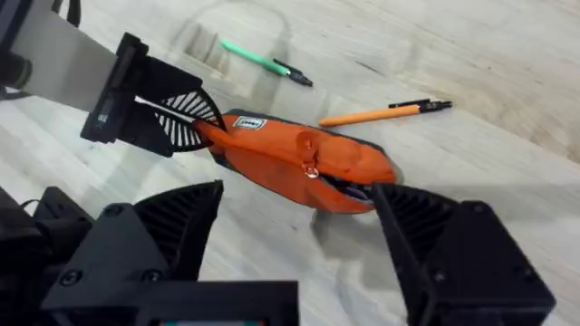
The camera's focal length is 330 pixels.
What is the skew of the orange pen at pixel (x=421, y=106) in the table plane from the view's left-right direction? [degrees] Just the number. 6
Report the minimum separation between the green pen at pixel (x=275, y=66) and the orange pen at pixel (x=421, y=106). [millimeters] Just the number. 46
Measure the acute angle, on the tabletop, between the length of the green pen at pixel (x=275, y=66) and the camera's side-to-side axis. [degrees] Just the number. 29
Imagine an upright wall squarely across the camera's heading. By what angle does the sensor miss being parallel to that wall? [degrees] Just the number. 70
